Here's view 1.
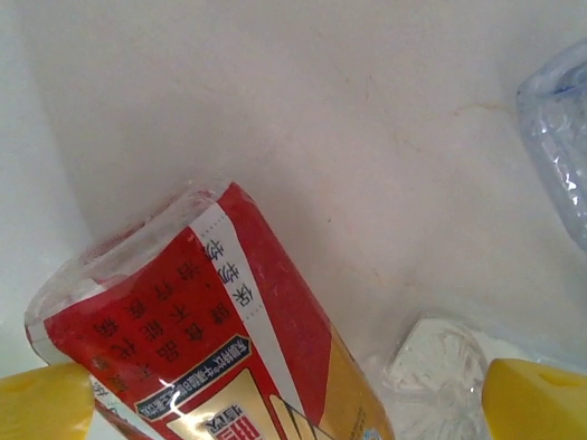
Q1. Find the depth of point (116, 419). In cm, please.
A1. 9.2 cm

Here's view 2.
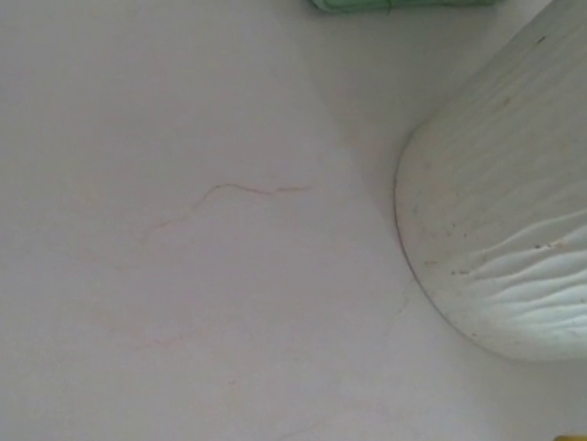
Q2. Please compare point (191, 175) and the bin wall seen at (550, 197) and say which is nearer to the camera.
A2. The bin wall seen at (550, 197)

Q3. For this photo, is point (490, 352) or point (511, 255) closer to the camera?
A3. Point (511, 255)

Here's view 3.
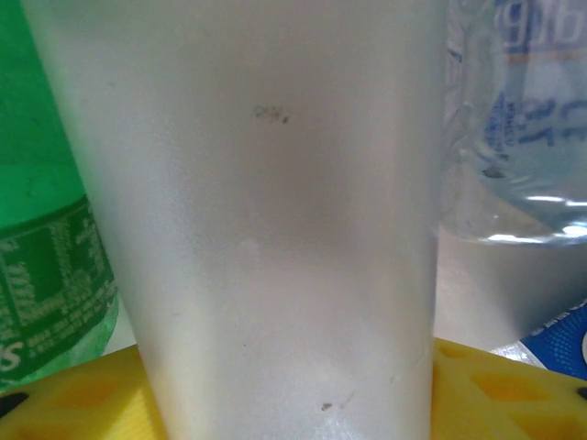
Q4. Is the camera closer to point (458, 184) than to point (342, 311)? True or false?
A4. False

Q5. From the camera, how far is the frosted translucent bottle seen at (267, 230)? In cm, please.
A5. 6.0 cm

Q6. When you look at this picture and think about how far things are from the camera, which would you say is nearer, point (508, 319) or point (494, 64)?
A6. Point (494, 64)

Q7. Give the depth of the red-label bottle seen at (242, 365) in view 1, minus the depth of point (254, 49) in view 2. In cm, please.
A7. -34.6 cm

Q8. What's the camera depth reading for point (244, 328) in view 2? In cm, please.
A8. 36.1 cm

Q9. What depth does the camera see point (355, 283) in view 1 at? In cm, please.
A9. 16.1 cm

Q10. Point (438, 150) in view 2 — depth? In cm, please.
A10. 40.4 cm

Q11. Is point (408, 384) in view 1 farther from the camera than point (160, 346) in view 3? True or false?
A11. True

